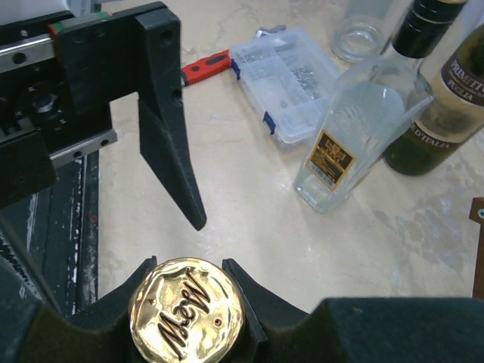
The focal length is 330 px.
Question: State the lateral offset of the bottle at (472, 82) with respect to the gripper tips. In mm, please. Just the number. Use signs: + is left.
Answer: -276

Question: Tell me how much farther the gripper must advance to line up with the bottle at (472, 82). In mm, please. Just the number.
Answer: 215

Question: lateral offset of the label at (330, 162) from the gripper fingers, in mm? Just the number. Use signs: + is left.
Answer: -148

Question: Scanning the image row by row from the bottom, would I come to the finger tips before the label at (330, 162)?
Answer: yes

